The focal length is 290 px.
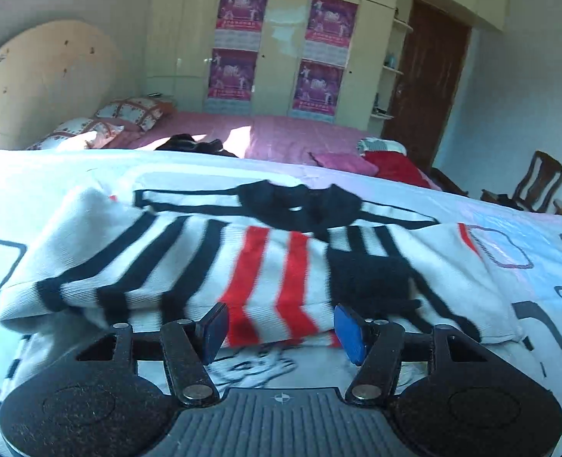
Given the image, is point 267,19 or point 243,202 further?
point 267,19

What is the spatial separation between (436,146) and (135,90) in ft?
10.98

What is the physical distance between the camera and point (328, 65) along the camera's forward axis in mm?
2211

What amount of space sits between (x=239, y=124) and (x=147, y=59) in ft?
4.37

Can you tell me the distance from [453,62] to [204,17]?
2744mm

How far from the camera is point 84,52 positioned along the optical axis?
3.631ft

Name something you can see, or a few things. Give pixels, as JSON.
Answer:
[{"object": "striped sweater", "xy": [266, 265]}]

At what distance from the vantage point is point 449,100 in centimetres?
278.2

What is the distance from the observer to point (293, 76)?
7.425 feet

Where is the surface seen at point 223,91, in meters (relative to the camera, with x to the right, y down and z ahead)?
(-0.506, -1.218, 2.305)

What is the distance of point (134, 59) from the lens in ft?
5.88

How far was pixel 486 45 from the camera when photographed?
2.13 m

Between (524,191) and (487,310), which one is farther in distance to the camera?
(524,191)

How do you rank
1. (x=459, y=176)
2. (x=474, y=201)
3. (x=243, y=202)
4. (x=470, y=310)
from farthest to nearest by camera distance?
(x=459, y=176)
(x=474, y=201)
(x=243, y=202)
(x=470, y=310)

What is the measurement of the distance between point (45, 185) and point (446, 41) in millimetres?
3693

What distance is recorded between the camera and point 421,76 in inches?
103.66

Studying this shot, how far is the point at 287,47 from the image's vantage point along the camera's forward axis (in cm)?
210.9

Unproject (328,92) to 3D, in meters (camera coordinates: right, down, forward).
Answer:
(0.422, -1.229, 2.354)
